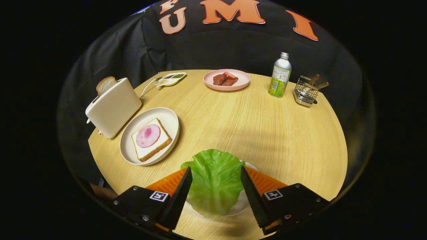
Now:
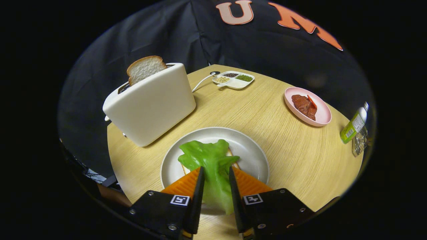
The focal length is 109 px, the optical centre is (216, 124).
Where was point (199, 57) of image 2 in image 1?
[149, 68]
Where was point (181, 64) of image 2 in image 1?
[126, 78]
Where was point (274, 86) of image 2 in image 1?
[201, 75]
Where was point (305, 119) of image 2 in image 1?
[219, 88]
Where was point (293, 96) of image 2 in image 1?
[214, 77]
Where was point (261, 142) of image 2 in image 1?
[181, 112]
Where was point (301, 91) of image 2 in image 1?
[221, 71]
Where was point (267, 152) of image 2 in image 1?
[185, 117]
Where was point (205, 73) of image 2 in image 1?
[151, 80]
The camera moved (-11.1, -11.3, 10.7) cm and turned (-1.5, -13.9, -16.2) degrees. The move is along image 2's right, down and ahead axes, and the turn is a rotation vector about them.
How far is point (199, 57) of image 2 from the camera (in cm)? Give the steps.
Match in image 1: (149, 68)
Lens distortion: too large to triangulate
Depth ≈ 82.1 cm
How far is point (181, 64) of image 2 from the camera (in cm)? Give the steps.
Match in image 1: (126, 78)
Lens distortion: too large to triangulate
Depth ≈ 19.9 cm
